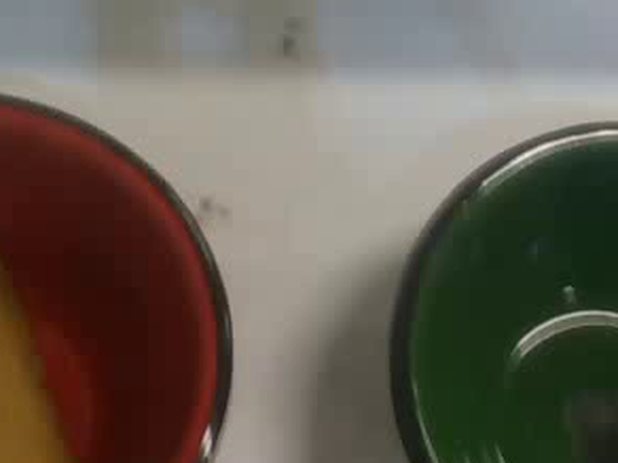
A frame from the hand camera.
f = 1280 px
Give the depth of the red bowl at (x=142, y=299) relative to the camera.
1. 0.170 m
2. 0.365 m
2
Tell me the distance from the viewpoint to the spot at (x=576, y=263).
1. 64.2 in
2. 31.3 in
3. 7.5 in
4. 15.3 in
4
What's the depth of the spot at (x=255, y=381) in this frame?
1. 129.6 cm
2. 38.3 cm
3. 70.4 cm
2
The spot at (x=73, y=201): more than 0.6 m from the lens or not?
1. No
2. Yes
1
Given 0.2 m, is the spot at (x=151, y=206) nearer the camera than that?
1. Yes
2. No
2
